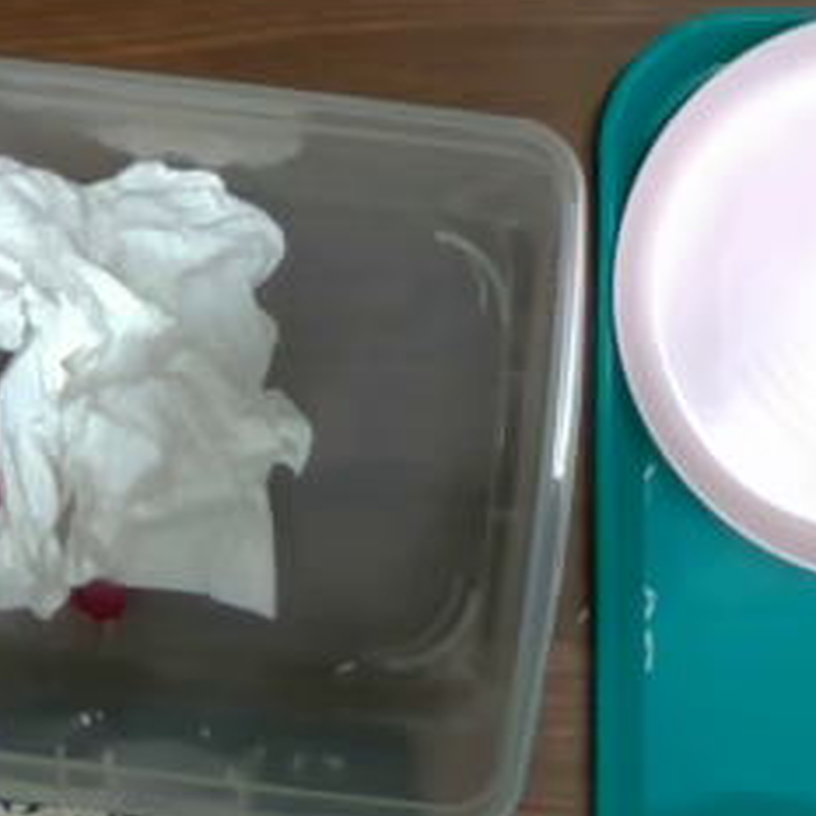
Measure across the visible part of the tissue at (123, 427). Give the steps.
Real size ≈ 12.7 cm
Edges: (106, 180), (134, 585)
Size in the image = √((134 - 106)² + (585 - 180)²) = 406 px
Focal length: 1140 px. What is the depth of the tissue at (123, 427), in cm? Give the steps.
Distance from the camera = focal length × real size / size in the image = 1140 × 12.7 / 406 = 35.7 cm
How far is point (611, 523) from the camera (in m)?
0.376
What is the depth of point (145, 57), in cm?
40.7
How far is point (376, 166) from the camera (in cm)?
34.7
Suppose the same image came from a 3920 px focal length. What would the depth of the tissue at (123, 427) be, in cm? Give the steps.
Distance from the camera = focal length × real size / size in the image = 3920 × 12.7 / 406 = 122.6 cm
